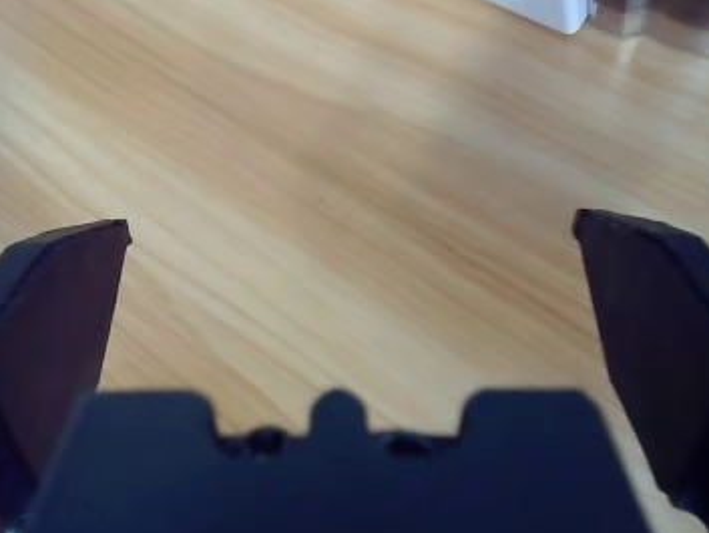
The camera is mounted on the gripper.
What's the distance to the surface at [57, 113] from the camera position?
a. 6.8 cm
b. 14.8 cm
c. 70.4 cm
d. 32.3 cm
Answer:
d
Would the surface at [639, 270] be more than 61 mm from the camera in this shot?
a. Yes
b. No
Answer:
a
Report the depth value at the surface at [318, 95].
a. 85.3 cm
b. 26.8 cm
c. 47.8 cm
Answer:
b
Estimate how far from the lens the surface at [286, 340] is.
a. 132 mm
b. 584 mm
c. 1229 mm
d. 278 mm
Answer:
d
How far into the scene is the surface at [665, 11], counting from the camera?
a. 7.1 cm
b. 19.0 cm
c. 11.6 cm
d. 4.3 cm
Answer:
b
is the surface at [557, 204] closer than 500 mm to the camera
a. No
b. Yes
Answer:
b
